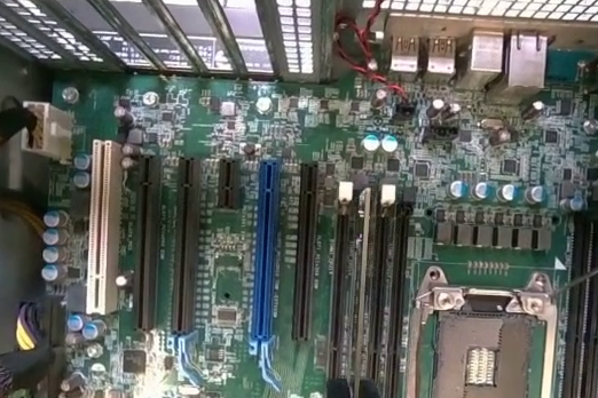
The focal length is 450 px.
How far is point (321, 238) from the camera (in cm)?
23.5
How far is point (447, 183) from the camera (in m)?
0.234
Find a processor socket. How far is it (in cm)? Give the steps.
Pixel: (485, 359)
Opposite edges: (406, 351), (554, 360)
Size in the image = √((554 - 406)² + (360 - 351)²) = 148 px
Real size ≈ 7.9 cm
Distance from the camera = focal length · real size / size in the image = 450 · 7.9 / 148 = 24.0 cm
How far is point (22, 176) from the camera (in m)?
0.223
